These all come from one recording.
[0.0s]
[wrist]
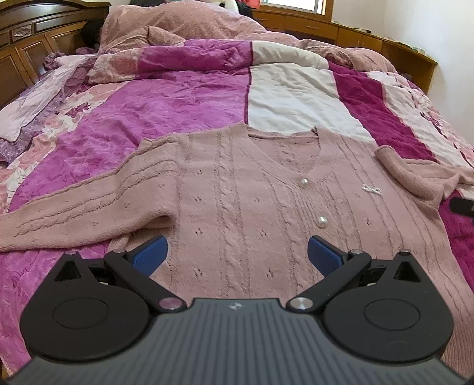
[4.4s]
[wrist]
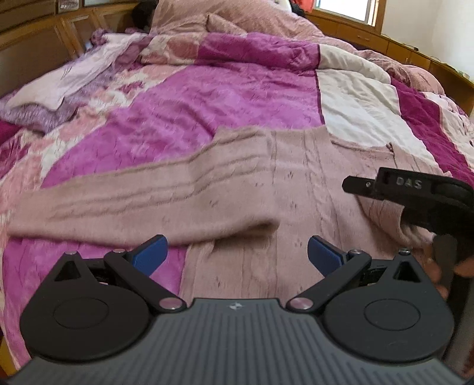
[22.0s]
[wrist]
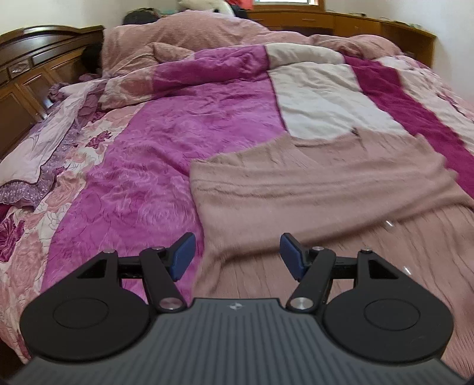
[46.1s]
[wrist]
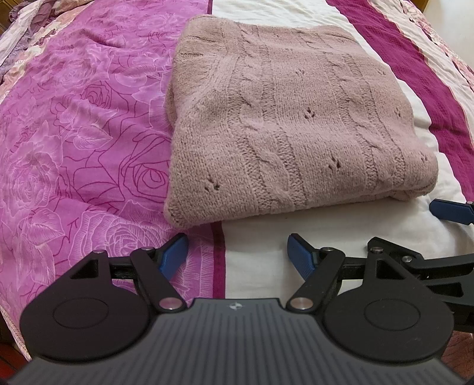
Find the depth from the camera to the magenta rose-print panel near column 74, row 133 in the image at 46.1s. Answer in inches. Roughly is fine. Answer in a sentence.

The z-distance from the camera to the magenta rose-print panel near column 74, row 133 in the image at 46.1s is 7 in.

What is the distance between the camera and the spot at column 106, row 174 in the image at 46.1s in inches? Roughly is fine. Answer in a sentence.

Along the camera's viewing axis, the spot at column 106, row 174 in the image at 46.1s is 7 in out.

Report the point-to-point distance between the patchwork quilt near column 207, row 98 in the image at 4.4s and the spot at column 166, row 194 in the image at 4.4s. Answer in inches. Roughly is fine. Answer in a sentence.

Going straight from the patchwork quilt near column 207, row 98 in the image at 4.4s to the spot at column 166, row 194 in the image at 4.4s covers 11 in.

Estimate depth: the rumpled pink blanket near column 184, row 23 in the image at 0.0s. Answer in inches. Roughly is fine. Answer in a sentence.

The depth of the rumpled pink blanket near column 184, row 23 in the image at 0.0s is 34 in.

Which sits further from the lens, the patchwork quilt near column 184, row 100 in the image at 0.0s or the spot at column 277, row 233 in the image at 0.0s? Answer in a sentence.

From the camera's viewpoint, the farther of the spot at column 277, row 233 in the image at 0.0s and the patchwork quilt near column 184, row 100 in the image at 0.0s is the patchwork quilt near column 184, row 100 in the image at 0.0s.

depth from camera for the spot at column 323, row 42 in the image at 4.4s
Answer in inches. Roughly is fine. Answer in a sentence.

Along the camera's viewing axis, the spot at column 323, row 42 in the image at 4.4s is 35 in out.

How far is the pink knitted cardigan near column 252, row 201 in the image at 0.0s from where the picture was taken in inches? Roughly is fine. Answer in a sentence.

The depth of the pink knitted cardigan near column 252, row 201 in the image at 0.0s is 11 in.

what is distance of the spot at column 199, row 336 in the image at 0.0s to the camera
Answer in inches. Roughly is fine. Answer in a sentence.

The distance from the camera to the spot at column 199, row 336 in the image at 0.0s comes out to 2 in.

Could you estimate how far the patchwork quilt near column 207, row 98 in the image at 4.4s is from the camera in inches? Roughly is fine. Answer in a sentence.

The camera is separated from the patchwork quilt near column 207, row 98 in the image at 4.4s by 17 in.

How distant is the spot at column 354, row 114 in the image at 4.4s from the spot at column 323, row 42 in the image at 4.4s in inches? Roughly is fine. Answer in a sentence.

In the real scene, the spot at column 323, row 42 in the image at 4.4s and the spot at column 354, row 114 in the image at 4.4s are separated by 29 in, point to point.

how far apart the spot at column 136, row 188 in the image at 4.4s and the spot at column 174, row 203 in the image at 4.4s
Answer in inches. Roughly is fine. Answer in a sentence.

The straight-line distance between the spot at column 136, row 188 in the image at 4.4s and the spot at column 174, row 203 in the image at 4.4s is 2 in.

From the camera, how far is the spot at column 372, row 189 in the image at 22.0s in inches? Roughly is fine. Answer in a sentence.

From the lens, the spot at column 372, row 189 in the image at 22.0s is about 10 in away.

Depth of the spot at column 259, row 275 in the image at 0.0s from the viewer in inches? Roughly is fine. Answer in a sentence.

Relative to the camera, the spot at column 259, row 275 in the image at 0.0s sits at a depth of 8 in.

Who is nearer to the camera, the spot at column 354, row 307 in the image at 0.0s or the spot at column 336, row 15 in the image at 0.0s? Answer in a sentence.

Weighing the spot at column 354, row 307 in the image at 0.0s against the spot at column 336, row 15 in the image at 0.0s for camera distance, the nearer is the spot at column 354, row 307 in the image at 0.0s.

